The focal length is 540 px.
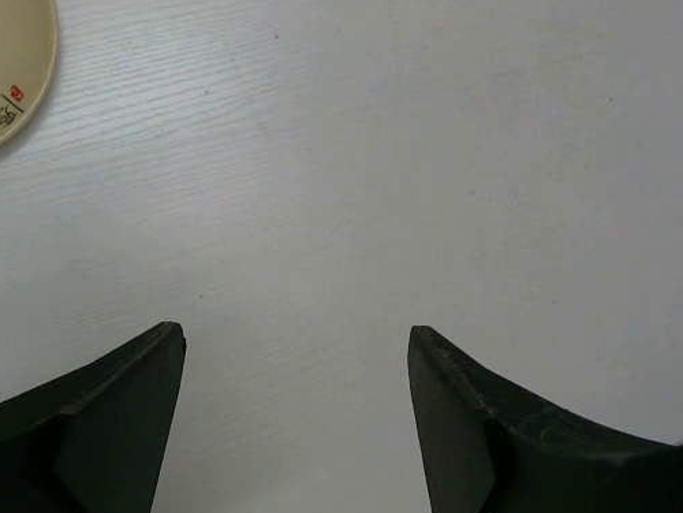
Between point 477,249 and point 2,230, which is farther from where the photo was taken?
point 477,249

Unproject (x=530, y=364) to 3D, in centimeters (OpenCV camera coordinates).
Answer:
(15.4, 8.8, 44.2)

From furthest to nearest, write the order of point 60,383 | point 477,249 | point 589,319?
point 589,319 > point 477,249 > point 60,383

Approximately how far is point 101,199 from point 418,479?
0.983 feet

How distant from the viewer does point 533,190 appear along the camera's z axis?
1.422 feet

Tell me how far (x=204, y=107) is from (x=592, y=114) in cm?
31.9

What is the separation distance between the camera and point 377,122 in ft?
1.222

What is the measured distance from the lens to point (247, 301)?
1.118 feet

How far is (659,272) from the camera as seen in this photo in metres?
0.500

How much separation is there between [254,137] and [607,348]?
14.01 inches

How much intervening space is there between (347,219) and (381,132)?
65 mm

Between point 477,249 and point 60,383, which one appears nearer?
point 60,383

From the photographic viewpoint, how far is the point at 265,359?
1.141ft

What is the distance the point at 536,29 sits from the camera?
16.75 inches

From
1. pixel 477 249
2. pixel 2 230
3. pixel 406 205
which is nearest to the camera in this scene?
pixel 2 230

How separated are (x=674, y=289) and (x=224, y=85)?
443mm

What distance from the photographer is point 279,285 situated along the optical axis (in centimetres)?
34.9

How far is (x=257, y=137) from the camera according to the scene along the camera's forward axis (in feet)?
1.109

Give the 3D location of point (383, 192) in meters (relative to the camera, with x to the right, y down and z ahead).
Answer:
(0.028, -0.044, 0.377)

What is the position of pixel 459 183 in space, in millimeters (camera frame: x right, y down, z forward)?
(87, -53, 404)

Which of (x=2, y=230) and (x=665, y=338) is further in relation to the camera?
(x=665, y=338)

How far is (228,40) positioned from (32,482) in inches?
12.04

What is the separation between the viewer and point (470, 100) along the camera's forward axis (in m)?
0.404
